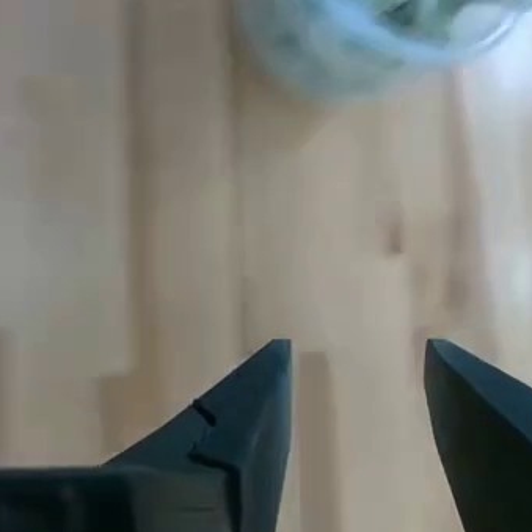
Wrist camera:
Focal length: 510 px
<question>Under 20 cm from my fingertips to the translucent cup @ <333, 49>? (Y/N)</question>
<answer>Y</answer>
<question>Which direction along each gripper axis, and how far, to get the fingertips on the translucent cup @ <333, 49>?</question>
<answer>left by 0.7 cm; up by 6.8 cm; forward by 10.0 cm</answer>
